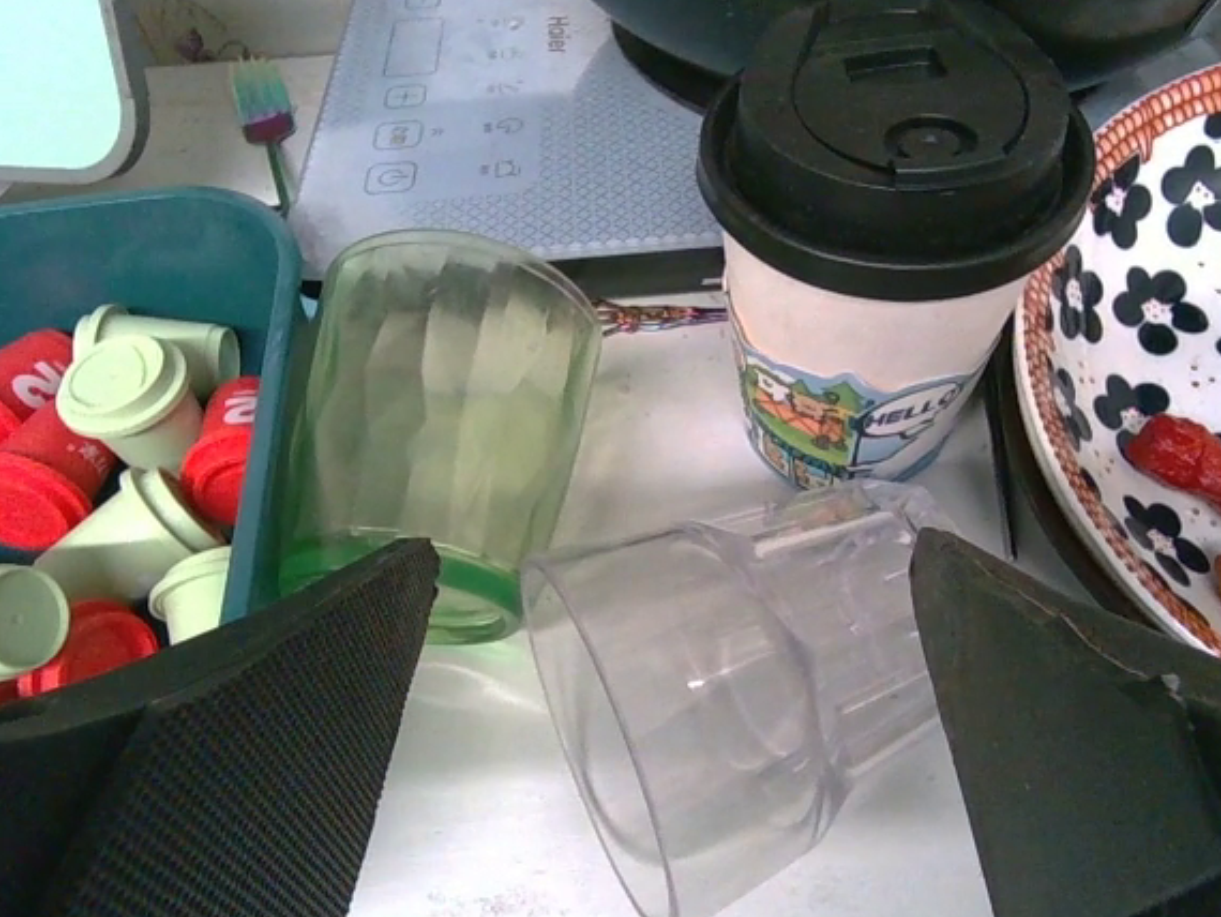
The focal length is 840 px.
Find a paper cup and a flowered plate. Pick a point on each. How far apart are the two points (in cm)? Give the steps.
Paper cup: at (125, 547), depth: about 22.9 cm
Flowered plate: at (1196, 301), depth: about 24.6 cm
Offset across the image: about 31.3 cm
Depth offset = 24.6 - 22.9 = 1.7 cm
Straight-line distance = sqrt(offset across the image^2 + depth offset^2) = sqrt(31.3^2 + 1.7^2) = 31.3 cm
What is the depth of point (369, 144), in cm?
30.1
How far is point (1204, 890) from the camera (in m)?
0.069
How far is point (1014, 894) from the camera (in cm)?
10.6
